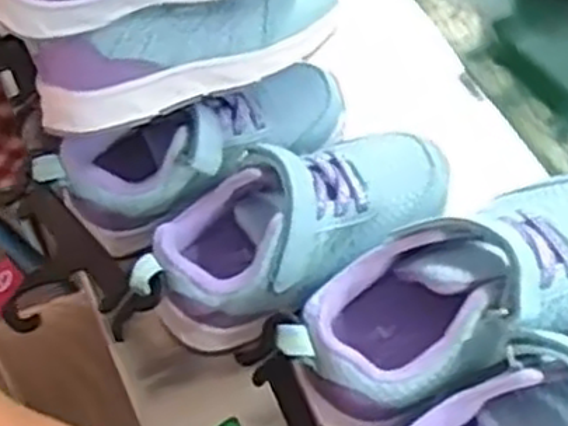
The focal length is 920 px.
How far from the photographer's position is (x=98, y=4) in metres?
0.387

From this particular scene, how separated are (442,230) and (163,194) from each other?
136 millimetres

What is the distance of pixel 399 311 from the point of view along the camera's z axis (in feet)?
1.393

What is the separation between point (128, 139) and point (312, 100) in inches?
3.80

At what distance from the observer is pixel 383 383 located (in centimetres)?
37.9

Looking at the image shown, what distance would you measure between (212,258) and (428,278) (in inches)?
4.44

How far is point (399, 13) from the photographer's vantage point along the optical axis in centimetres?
61.1

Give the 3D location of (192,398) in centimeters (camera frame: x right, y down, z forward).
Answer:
(-4.9, 10.0, 49.1)

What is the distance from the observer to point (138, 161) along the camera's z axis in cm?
47.5

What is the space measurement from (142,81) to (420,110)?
0.248 m

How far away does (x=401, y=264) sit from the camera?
16.40 inches

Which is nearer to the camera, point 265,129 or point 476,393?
point 476,393

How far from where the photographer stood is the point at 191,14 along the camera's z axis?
411 millimetres

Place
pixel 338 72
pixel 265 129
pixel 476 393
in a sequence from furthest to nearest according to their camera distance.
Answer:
1. pixel 338 72
2. pixel 265 129
3. pixel 476 393

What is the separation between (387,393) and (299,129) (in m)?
0.148

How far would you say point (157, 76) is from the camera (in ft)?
1.347

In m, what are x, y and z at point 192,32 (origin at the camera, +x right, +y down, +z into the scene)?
(-0.042, -0.082, 0.414)

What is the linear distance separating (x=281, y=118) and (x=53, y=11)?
130 mm

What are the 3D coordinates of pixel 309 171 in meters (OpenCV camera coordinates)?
(0.011, -0.019, 0.423)

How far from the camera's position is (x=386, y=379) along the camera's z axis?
1.243 feet

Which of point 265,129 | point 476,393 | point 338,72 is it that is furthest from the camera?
point 338,72

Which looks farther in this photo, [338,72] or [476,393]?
[338,72]
